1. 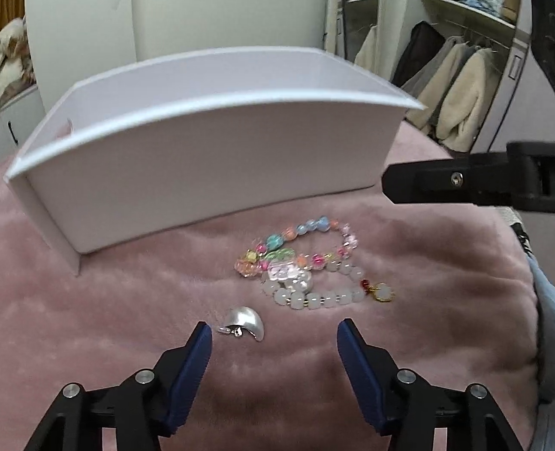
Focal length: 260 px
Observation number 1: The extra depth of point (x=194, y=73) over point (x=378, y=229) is 1.4 inches.
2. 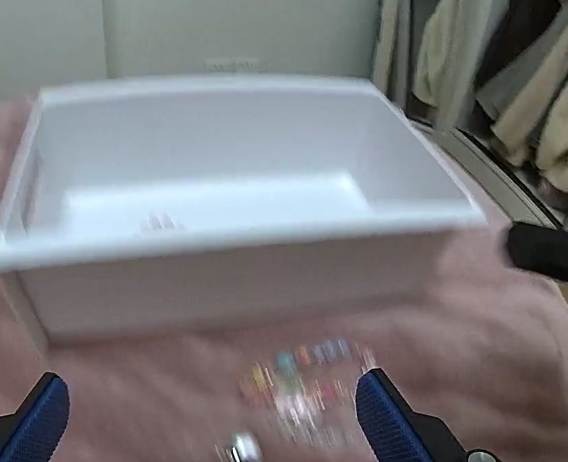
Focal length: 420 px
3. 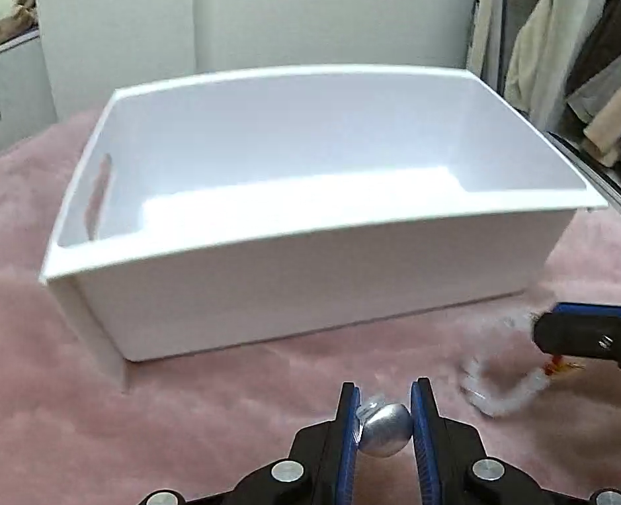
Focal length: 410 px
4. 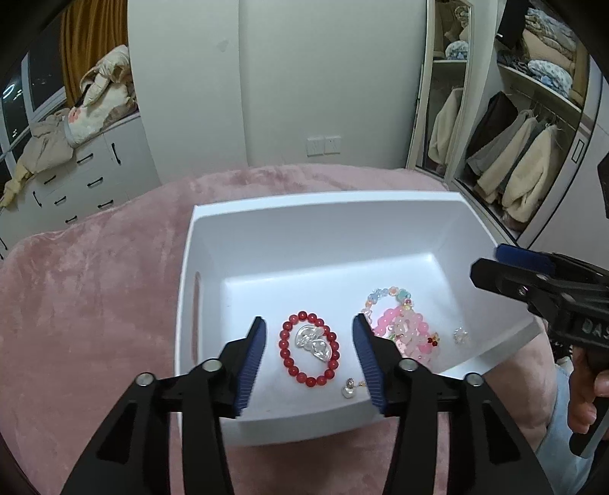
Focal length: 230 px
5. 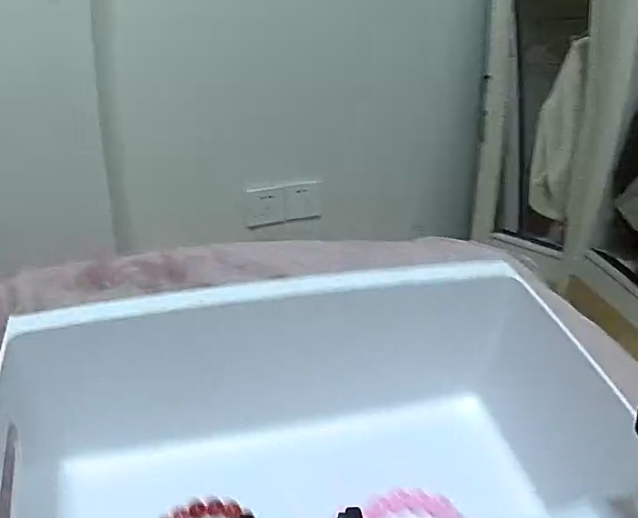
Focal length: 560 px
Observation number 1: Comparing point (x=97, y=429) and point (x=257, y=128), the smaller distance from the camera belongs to point (x=97, y=429).
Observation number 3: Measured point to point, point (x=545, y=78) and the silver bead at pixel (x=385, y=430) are 70.0 inches apart.
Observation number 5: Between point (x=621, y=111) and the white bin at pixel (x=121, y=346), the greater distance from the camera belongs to point (x=621, y=111).
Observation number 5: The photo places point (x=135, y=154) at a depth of 42.1 inches.
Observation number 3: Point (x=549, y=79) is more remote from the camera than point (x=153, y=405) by 45.8 inches.
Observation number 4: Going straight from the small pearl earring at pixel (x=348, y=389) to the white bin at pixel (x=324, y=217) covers 6.4 inches.
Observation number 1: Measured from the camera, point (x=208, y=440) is 4.0 inches away.
